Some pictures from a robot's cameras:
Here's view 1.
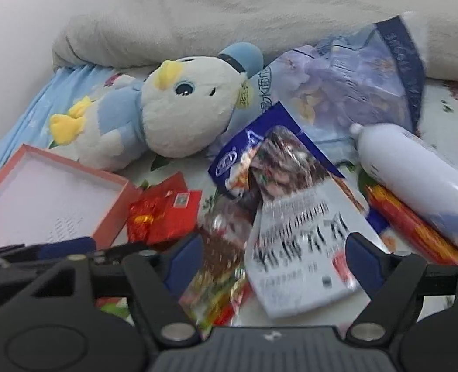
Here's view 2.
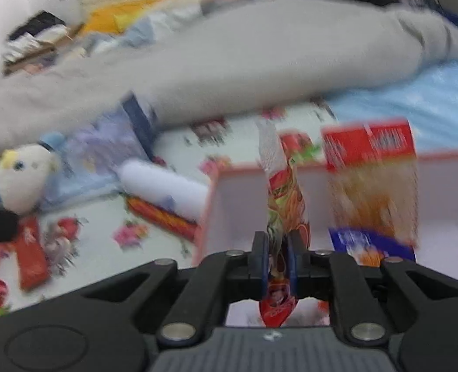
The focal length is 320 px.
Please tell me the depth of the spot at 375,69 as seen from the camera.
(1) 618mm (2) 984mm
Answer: 1
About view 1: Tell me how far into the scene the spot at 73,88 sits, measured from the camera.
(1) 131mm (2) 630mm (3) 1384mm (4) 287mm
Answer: 2
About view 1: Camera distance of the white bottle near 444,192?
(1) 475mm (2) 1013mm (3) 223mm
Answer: 3
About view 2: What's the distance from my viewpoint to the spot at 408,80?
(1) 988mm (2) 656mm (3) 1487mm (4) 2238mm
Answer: 2
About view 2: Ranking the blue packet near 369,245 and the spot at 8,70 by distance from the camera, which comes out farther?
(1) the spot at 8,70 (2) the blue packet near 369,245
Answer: 1
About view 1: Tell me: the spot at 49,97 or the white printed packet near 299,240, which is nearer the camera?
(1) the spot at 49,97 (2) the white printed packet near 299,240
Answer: 2
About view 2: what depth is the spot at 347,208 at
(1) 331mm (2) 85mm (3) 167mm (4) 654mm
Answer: 1
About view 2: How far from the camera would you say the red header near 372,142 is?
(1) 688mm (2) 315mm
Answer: 2
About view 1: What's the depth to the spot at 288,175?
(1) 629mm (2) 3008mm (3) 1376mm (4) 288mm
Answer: 4
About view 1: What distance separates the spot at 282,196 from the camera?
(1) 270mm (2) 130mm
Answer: 1
